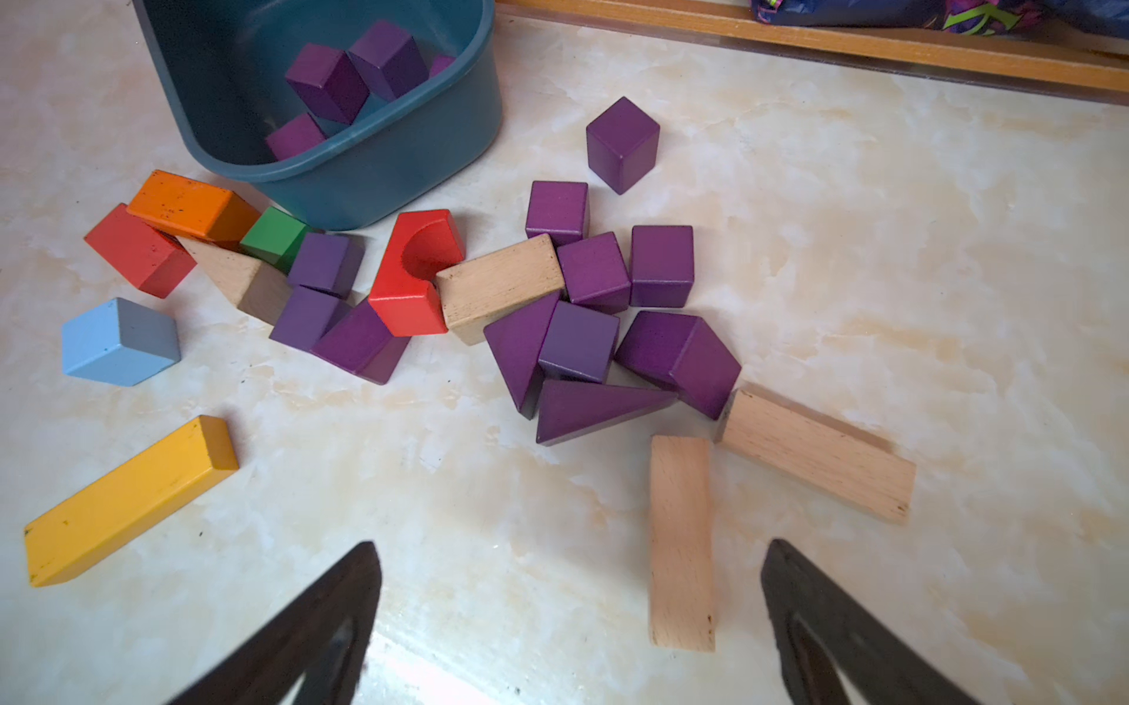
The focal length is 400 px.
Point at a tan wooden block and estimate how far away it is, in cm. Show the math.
Location: (491, 285)
Endpoints: (443, 312), (560, 270)
Apparent size = √((560 - 443)² + (312 - 270)²) = 124 px
True size ≈ 5.9 cm
Distance from the camera = focal length × true size / apparent size = 400 × 5.9 / 124 = 19.0 cm
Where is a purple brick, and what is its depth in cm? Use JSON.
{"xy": [625, 130], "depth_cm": 21.3}
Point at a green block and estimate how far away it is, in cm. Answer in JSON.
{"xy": [272, 241], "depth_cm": 22.9}
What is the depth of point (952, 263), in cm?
20.4
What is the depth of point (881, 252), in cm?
21.0
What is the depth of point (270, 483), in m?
0.20
